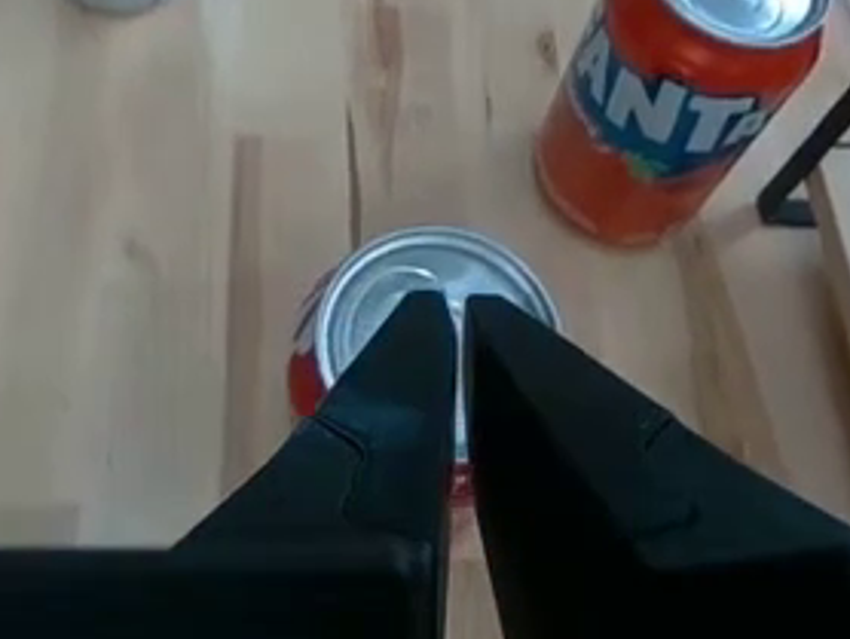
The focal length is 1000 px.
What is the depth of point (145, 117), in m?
0.379
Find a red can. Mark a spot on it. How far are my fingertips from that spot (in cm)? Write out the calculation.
Where the fingertips would meet: at (478, 346), depth ≈ 10.9 cm
Red can: at (698, 50), depth ≈ 27.2 cm
Forward = object depth - fingertip depth = 27.2 - 10.9 = 16.3 cm
Right of the fingertips ≈ 7.6 cm
Down from the fingertips ≈ -5.3 cm
Straight-line distance = sqrt(forward^2 + right^2 + down^2) = sqrt(16.3^2 + 7.6^2 + (-5.3)^2) = 18.7 cm
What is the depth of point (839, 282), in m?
0.330
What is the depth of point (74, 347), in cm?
33.3
